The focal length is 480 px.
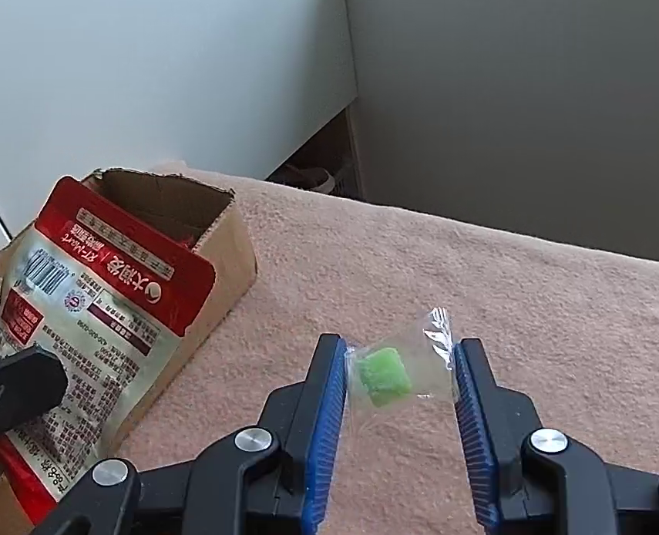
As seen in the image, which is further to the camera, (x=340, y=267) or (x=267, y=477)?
(x=340, y=267)

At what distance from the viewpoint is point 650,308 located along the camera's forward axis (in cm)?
23.9

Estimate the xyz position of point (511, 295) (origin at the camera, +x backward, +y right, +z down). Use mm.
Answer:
(-272, 109, 18)

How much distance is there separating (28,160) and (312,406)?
0.40 m

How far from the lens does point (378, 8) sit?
0.68 m

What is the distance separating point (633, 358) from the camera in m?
0.22

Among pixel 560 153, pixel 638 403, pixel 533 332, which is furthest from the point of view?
pixel 560 153

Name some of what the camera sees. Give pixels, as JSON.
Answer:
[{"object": "clear-wrapped green candy", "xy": [386, 376]}]

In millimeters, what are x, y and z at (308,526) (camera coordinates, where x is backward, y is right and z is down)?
(-71, -5, 43)

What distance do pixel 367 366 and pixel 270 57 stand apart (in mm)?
583

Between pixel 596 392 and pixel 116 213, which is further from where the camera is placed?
pixel 596 392

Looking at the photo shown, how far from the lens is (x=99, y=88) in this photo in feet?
1.33

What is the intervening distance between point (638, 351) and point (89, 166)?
483 millimetres

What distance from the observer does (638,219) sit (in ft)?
2.21

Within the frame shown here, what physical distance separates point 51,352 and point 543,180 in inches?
30.29

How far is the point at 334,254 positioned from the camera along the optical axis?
0.33 metres

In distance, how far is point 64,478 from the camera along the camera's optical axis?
115mm

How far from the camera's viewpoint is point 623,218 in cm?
69.0
